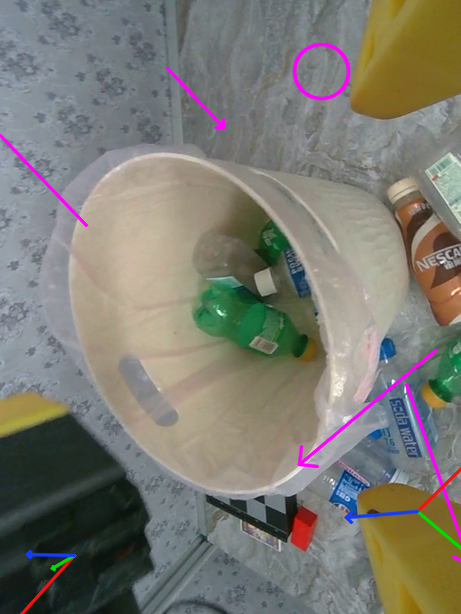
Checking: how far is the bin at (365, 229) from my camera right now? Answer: 318 millimeters.
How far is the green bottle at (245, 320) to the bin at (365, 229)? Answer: 180 millimeters.
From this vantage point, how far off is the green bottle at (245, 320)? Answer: 445 millimeters.
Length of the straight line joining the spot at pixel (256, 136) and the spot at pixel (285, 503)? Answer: 574 millimeters.
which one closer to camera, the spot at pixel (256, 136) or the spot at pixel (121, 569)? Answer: The spot at pixel (121, 569).
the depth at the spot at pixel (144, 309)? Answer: 417 millimeters.
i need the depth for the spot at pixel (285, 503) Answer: 616 millimeters.
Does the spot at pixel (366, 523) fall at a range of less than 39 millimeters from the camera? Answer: No.
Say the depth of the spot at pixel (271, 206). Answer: 207 millimeters.
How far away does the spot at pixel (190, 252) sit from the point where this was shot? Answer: 448 millimeters.
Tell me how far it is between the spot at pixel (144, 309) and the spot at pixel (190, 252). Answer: 88 millimeters.
